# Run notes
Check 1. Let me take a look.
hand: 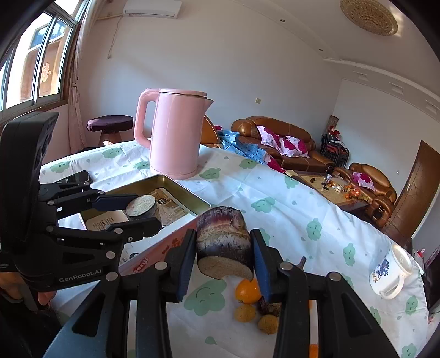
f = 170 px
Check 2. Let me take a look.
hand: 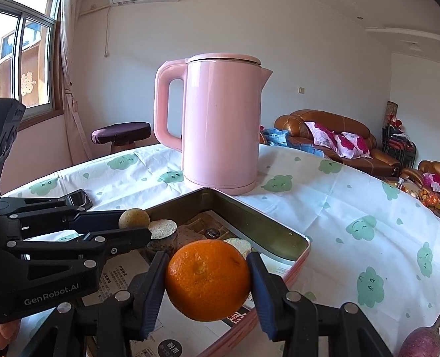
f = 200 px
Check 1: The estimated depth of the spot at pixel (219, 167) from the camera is 0.49 m.
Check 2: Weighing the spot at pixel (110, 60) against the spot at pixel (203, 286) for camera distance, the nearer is the spot at pixel (203, 286).
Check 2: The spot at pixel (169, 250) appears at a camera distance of 0.18 m.
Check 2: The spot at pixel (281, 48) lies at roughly 2.24 m from the camera.
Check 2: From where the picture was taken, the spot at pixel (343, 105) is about 2.77 m away.
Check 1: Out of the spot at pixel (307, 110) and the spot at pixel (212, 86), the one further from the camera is the spot at pixel (307, 110).
